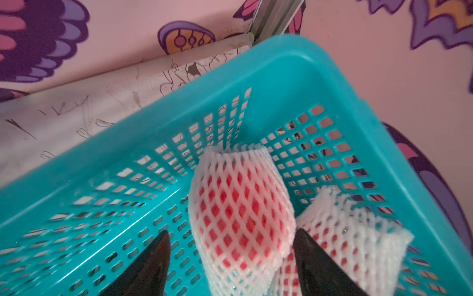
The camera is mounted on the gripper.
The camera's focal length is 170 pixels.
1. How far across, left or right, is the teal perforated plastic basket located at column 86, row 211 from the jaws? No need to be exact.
8 cm to the left.
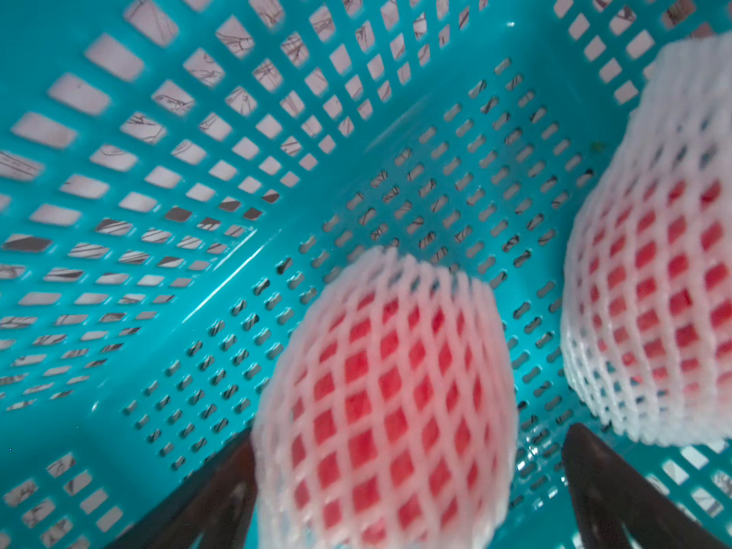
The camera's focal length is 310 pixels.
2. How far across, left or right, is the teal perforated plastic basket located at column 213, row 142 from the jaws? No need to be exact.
6 cm to the left.
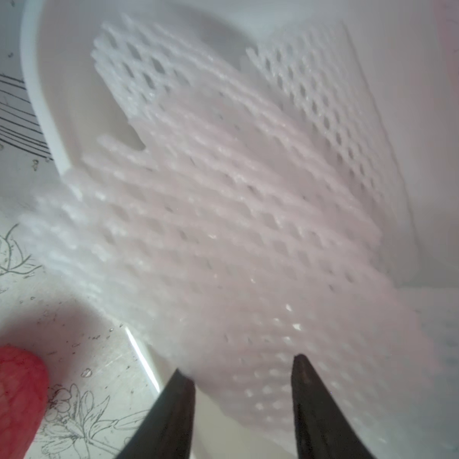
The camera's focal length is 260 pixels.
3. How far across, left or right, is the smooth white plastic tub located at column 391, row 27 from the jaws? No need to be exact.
7 cm to the right.
